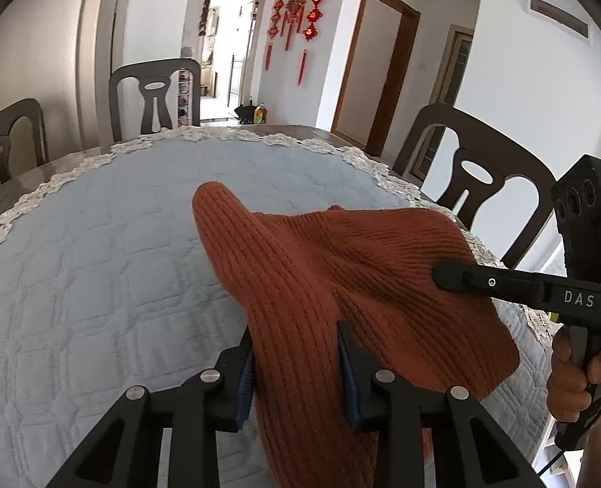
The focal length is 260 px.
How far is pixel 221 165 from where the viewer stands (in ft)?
1.15

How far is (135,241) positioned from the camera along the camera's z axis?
8.18 inches

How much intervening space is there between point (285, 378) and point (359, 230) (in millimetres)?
114

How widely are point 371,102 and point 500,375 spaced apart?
3180 millimetres

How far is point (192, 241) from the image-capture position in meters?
0.22

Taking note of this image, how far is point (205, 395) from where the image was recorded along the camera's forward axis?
6.3cm

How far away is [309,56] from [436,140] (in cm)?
169.1

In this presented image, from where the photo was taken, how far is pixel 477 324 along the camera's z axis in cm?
12.2

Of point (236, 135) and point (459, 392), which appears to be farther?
point (236, 135)

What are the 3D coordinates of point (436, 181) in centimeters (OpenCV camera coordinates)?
(84.5, -40.1, 139.6)

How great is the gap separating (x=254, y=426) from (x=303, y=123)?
2.71 m

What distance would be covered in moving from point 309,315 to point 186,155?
0.37m

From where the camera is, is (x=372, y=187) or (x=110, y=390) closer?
(x=110, y=390)

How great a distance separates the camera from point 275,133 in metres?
0.54

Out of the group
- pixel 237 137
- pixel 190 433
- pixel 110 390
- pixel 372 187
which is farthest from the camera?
pixel 237 137

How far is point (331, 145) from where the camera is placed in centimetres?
53.1

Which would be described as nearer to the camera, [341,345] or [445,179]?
[341,345]

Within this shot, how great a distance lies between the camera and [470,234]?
35.6 centimetres

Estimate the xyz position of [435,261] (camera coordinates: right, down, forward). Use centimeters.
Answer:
(8.6, 1.0, 14.6)

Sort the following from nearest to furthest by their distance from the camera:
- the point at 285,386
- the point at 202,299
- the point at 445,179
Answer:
the point at 285,386 → the point at 202,299 → the point at 445,179

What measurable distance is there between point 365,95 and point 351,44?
2.555 ft

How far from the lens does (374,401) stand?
0.06 meters

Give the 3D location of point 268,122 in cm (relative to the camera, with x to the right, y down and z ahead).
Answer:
(-40.3, -157.7, 300.7)
